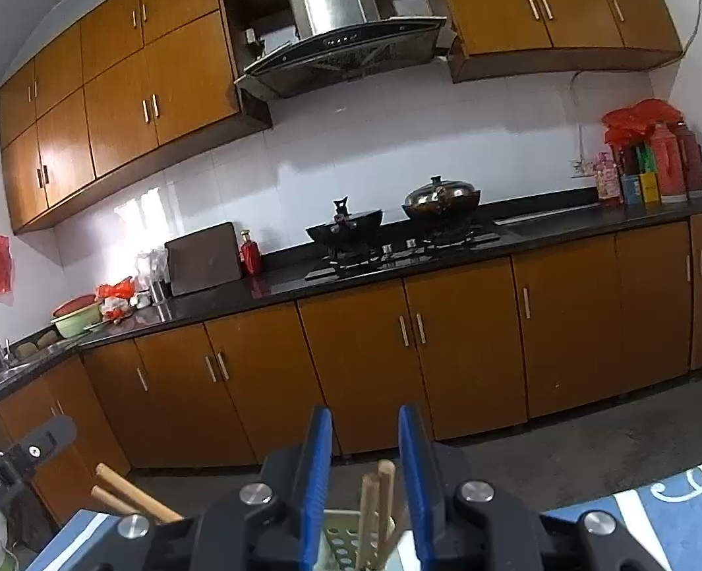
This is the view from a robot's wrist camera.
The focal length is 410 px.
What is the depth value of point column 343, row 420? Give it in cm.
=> 148.7 centimetres
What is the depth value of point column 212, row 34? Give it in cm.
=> 140.8 centimetres
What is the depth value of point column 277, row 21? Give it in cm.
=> 170.4 centimetres
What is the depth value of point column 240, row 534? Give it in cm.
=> 6.2 centimetres
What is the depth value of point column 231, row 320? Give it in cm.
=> 144.1 centimetres
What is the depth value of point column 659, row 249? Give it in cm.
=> 118.7 centimetres
